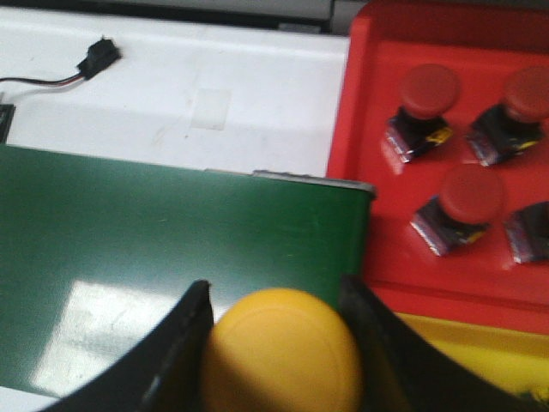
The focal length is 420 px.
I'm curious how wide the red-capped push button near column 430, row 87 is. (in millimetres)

I'd say 36 mm.

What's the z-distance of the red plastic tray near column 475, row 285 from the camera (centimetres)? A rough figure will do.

Looks like 30 cm.

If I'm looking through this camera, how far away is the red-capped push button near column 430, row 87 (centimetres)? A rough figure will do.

27 cm, roughly.

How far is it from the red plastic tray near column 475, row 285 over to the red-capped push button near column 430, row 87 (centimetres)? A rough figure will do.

That's roughly 14 cm.

